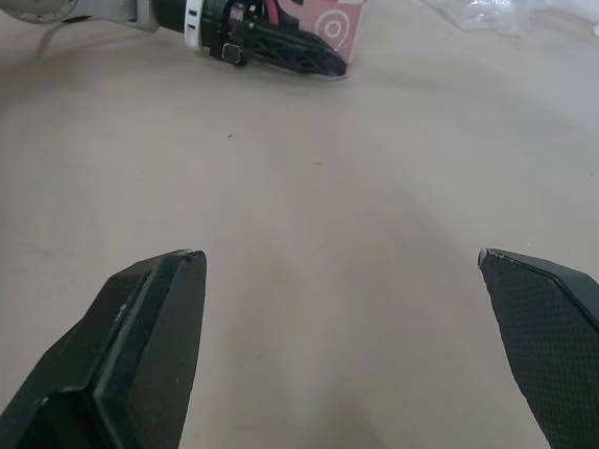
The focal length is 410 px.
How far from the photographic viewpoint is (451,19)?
426 millimetres

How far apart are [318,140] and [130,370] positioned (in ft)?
0.616

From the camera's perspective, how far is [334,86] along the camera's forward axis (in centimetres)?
28.6

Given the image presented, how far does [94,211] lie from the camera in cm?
17.2

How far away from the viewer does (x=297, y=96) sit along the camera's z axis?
269 millimetres

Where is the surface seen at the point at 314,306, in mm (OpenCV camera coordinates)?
(5, 29, 145)

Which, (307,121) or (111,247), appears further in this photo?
(307,121)

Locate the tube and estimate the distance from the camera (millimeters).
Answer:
(324, 9), 270 millimeters

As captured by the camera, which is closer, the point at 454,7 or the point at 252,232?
the point at 252,232

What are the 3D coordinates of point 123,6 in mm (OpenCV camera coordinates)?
(-119, -147, 273)

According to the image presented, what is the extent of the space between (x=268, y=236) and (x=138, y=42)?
23.0cm

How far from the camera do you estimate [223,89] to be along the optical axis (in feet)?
0.877

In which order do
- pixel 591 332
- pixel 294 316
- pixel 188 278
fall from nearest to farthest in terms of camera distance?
pixel 591 332, pixel 188 278, pixel 294 316

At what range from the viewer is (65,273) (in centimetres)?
14.8

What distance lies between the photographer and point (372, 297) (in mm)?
150

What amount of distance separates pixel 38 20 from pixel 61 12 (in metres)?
0.015

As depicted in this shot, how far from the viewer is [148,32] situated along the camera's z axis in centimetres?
29.7

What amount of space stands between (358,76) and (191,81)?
0.395 ft
